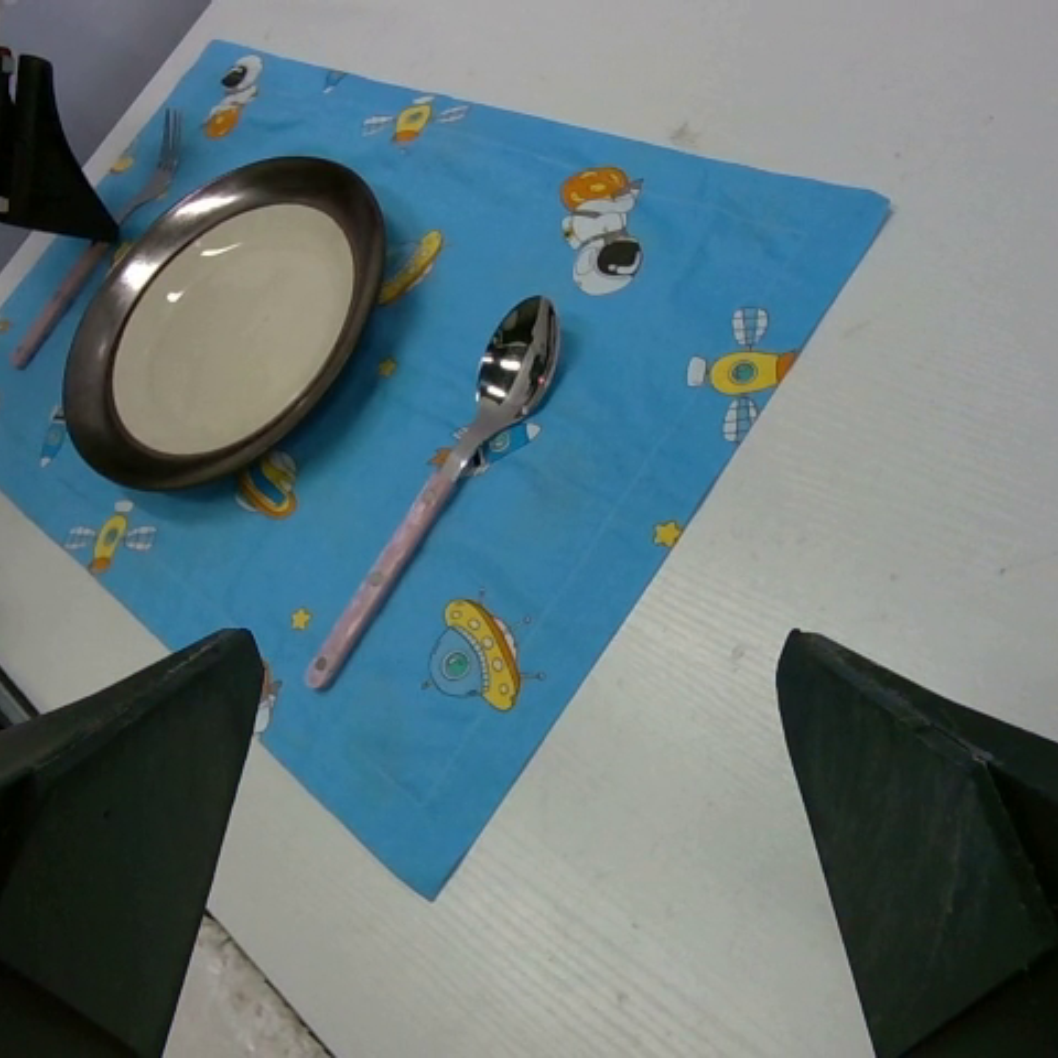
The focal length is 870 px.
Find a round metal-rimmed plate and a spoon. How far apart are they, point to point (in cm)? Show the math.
Round metal-rimmed plate: pixel (322, 186), depth ≈ 50.4 cm
Spoon: pixel (523, 353), depth ≈ 40.1 cm
Gap in the image plane ≈ 16.6 cm
Depth gap = 50.4 - 40.1 = 10.3 cm
Total distance = sqrt(gap in the image plane^2 + depth gap^2) = sqrt(16.6^2 + 10.3^2) = 19.5 cm
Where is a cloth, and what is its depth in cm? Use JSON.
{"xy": [688, 270], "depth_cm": 40.9}
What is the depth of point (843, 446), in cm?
34.7
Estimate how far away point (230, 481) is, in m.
0.473
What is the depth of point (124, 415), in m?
0.505
